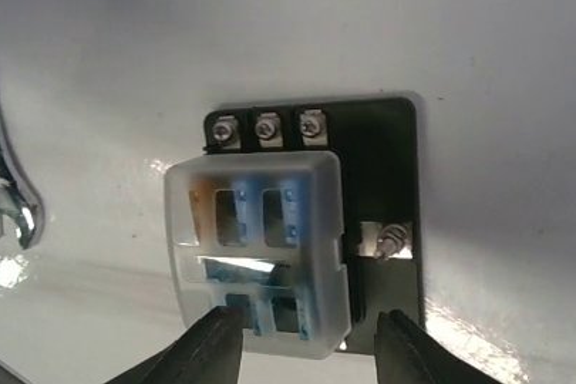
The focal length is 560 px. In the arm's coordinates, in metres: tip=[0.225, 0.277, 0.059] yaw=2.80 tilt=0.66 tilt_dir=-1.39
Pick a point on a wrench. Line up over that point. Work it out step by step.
Wrench: at (6, 195)
Spot straight below the gripper: (323, 293)
Offset right in the image: about -0.149 m
Offset up in the image: about 0.015 m
Image right, in the arm's axes = (cos(yaw), sin(yaw)) = (cos(2.80), sin(2.80)) = (-0.942, 0.335)
Image up, in the arm's axes = (-sin(yaw), cos(yaw)) = (-0.335, -0.942)
Move = offset right * image right + offset up * image up = -0.149 * (-0.942, 0.335) + 0.015 * (-0.335, -0.942) = (0.135, -0.064) m
Goal = tip + move = (0.225, 0.277) + (0.135, -0.064) = (0.360, 0.213) m
Distance to move = sqrt(0.135^2 + (-0.064)^2) = 0.149 m
Lined up to begin with (within 0.02 m)? 0.149 >= 0.02, so no
